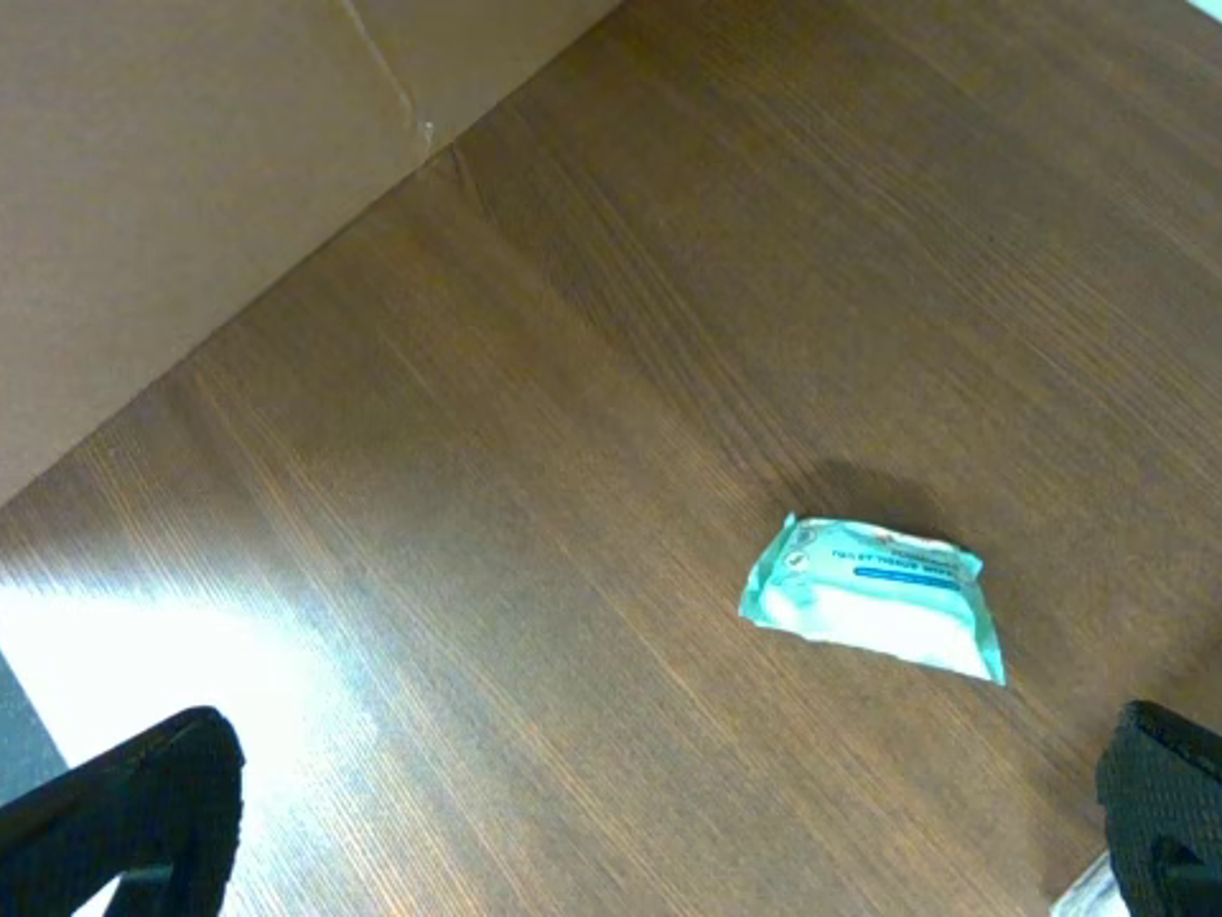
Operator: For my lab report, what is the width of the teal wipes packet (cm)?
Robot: about 5.9 centimeters
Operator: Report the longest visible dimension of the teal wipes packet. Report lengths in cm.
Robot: about 11.3 centimeters
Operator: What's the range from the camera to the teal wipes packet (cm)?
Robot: about 39.0 centimeters
